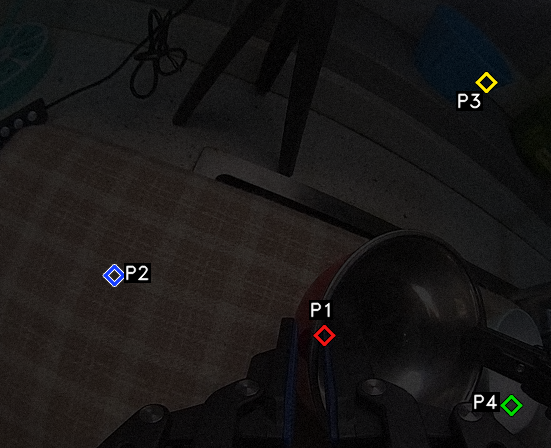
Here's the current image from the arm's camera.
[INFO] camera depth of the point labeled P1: 10.5 centimeters
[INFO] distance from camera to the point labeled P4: 17.8 centimeters
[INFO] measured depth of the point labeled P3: 22.8 centimeters
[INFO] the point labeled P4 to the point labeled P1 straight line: 23.3 centimeters
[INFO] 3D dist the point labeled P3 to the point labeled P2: 34.9 centimeters
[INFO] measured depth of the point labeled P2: 16.9 centimeters
